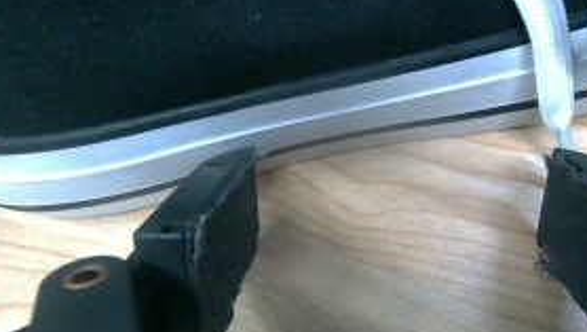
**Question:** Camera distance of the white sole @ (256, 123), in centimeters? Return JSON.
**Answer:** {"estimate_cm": 9.6}

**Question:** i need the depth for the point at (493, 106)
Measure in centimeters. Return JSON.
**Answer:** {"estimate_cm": 10.4}

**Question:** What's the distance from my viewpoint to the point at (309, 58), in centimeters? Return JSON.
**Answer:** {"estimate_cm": 8.9}

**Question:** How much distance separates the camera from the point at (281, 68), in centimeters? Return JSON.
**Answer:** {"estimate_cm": 8.9}

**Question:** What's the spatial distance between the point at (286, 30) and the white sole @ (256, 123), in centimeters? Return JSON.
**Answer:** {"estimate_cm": 2.0}

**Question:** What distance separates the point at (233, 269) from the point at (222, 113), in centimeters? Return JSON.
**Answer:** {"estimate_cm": 3.1}

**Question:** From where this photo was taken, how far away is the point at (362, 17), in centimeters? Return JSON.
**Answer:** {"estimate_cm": 8.7}

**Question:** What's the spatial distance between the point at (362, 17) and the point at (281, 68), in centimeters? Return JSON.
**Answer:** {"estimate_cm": 1.8}

